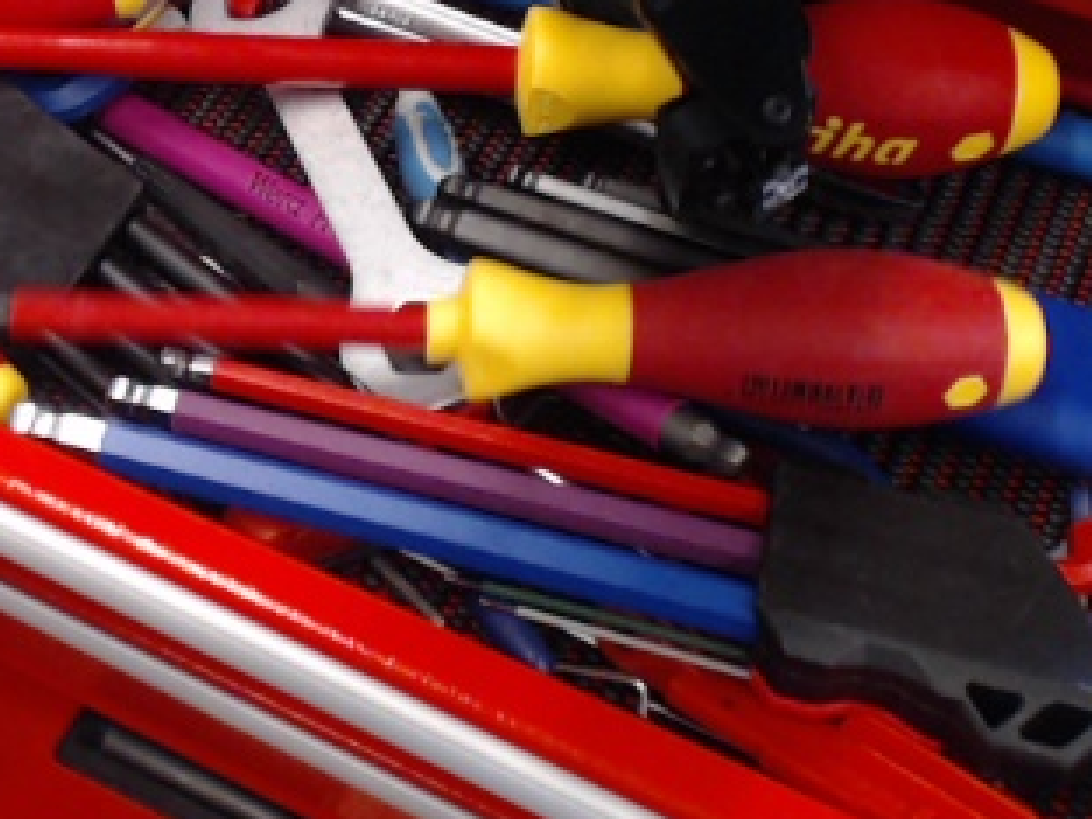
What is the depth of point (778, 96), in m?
0.409
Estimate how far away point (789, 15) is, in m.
0.416
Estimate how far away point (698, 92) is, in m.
0.433
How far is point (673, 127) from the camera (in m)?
0.429
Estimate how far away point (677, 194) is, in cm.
45.8
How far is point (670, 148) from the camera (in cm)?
44.0
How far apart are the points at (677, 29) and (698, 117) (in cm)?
1.9
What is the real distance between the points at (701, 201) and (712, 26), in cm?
4.5
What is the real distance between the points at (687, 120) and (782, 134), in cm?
2.5
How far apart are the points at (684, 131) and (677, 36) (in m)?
0.020
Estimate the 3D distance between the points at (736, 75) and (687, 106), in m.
0.020
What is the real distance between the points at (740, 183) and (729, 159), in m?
0.038
